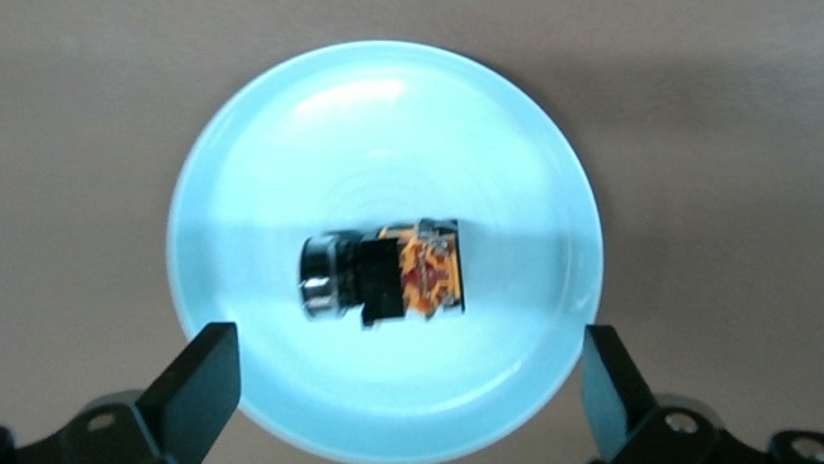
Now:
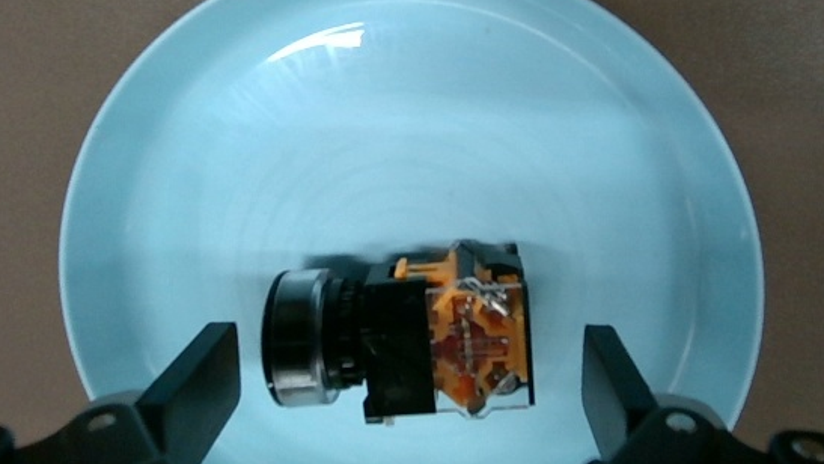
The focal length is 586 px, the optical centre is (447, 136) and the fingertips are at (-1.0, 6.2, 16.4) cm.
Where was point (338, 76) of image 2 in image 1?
[345, 116]
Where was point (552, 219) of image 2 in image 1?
[479, 204]
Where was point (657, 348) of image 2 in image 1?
[547, 282]
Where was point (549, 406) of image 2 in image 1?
[475, 313]
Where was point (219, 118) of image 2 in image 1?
[270, 143]
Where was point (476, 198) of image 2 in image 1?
[432, 191]
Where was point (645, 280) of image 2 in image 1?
[538, 241]
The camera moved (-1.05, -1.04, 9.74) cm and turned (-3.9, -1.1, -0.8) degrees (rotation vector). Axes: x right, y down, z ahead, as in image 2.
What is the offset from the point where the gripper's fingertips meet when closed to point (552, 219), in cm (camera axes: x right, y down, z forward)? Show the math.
Match in image 1: (479, 204)
Lens distortion: small
Corrected for the turn = (479, 204) rotated by (3.9, 1.1, 0.8) degrees = (489, 164)
Shift in x = 489 - 552 = -63 px
Pixels from centre = 489 - 447 = 42 px
Depth = (focal length * move right - pixels from centre * move ahead) / shift = (586 * (-1.05) - 42 * 9.74) / (-63) = (-615.3 - 409.08) / (-63) = -1024.38 / (-63) = 16.3 cm
Right of the camera = (x - centre x) * depth / focal length = (552 - 447) * 16.3 / 586 = 2.9 cm
Down from the camera = (y - centre y) * depth / focal length = (219 - 136) * 16.3 / 586 = 2.3 cm
From the fingertips = (right, down, depth) - fingertips = (2.9, 2.3, 16.3) - (-1.0, 6.2, 16.4) = (3.9, -3.9, -0.1) cm
Between the fingers? no
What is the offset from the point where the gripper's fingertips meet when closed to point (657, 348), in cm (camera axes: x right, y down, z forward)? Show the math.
Match in image 1: (547, 282)
Lens distortion: small
Corrected for the turn = (547, 282) rotated by (3.9, 1.1, 0.8) degrees = (555, 242)
Shift in y = 242 - 348 = -106 px
Pixels from centre = 242 - 136 = 106 px
Depth = (focal length * move down - pixels from centre * move ahead) / shift = (586 * (-1.04) - 106 * 9.74) / (-106) = (-609.44 - 1032.44) / (-106) = -1641.88 / (-106) = 15.5 cm
Right of the camera = (x - centre x) * depth / focal length = (657 - 447) * 15.5 / 586 = 5.6 cm
Down from the camera = (y - centre y) * depth / focal length = (348 - 136) * 15.5 / 586 = 5.6 cm
From the fingertips = (right, down, depth) - fingertips = (5.6, 5.6, 15.5) - (-1.0, 6.2, 16.4) = (6.6, -0.6, -0.9) cm
Between the fingers? no
